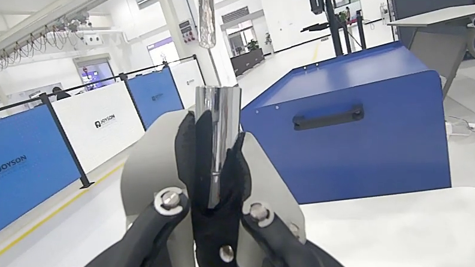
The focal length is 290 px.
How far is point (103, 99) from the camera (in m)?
4.130
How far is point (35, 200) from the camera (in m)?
3.098
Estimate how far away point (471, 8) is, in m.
2.030
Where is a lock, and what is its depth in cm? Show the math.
Location: (218, 132)
Edge pixels: (217, 86), (217, 202)
Apparent size = 202 - 86 = 116 px
Real size ≈ 4.7 cm
Distance = focal length * real size / apparent size = 290 * 4.7 / 116 = 11.8 cm
